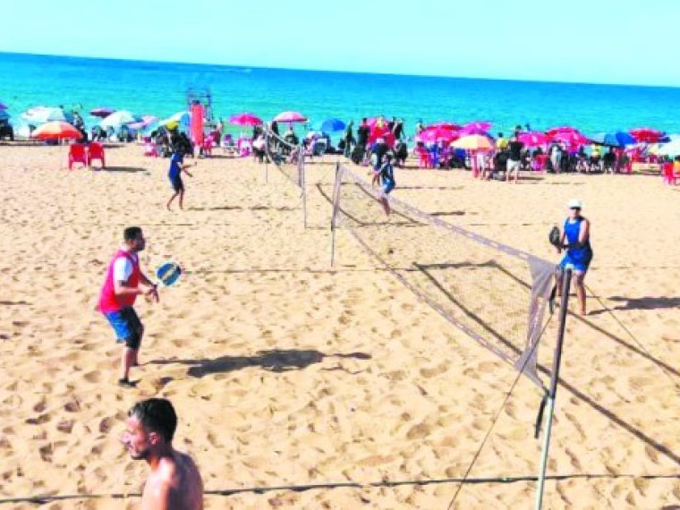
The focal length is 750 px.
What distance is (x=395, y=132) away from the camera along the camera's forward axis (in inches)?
958

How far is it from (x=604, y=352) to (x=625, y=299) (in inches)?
86.7

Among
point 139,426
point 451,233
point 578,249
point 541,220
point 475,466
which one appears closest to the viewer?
point 139,426

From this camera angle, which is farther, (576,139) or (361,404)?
(576,139)

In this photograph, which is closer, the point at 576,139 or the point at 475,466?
the point at 475,466

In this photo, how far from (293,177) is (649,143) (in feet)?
54.9

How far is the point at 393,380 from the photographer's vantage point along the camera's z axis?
6670 millimetres

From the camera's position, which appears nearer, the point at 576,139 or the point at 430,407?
the point at 430,407

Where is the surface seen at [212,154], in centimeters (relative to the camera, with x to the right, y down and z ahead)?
(-461, -364, 2719)

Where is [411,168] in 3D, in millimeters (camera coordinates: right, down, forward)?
(2310, -2806, 24576)

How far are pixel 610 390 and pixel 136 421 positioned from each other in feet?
16.1

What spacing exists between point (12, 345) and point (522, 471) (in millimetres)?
4741

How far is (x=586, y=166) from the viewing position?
89.9 ft

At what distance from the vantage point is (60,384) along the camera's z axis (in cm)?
624

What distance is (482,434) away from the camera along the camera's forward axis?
5727mm

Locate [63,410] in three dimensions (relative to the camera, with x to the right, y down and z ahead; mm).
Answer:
(-2134, 1196, 5779)

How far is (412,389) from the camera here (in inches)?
256

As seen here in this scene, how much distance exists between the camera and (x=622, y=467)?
17.5 ft

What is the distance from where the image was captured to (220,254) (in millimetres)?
11103

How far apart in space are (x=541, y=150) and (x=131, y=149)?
14.9 m

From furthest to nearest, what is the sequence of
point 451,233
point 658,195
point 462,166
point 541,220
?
point 462,166 → point 658,195 → point 541,220 → point 451,233

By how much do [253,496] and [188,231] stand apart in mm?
8411

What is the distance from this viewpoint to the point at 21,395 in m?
6.00
